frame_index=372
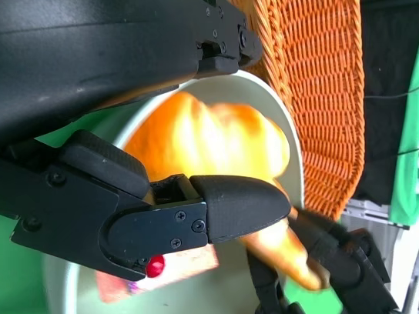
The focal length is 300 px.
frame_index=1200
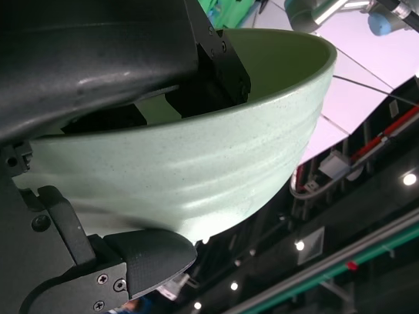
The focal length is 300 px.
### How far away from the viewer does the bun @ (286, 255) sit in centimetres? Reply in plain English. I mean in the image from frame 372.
It's 21.2 cm away.

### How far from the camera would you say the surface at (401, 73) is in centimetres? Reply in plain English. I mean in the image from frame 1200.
179.4 cm from the camera.

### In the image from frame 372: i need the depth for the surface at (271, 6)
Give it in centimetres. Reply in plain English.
Depth: 20.4 cm.

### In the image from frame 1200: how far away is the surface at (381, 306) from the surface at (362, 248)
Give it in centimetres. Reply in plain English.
approx 63.6 cm

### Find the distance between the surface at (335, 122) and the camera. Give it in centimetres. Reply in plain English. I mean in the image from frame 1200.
Close to 208.4 cm.

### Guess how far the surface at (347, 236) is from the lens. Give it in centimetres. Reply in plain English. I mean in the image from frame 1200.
It's 378.0 cm away.

